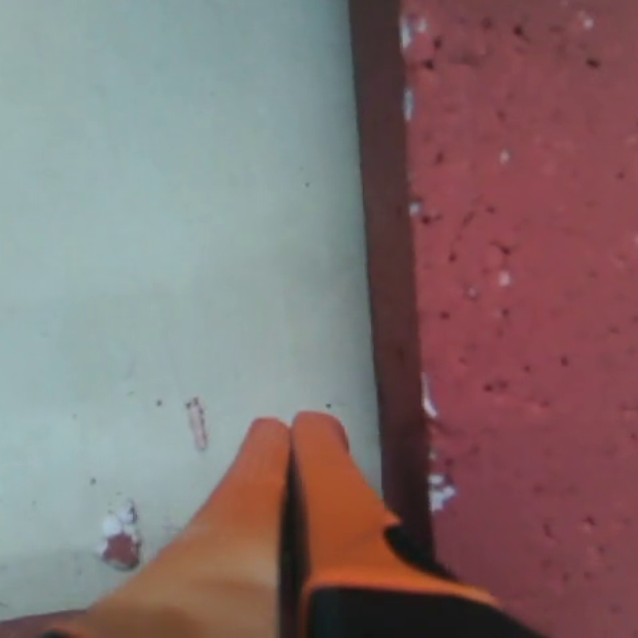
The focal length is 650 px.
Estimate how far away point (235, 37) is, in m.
0.136
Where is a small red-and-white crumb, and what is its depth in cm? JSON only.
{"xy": [194, 406], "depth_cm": 14.3}
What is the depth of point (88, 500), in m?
0.145
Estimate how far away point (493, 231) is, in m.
0.095
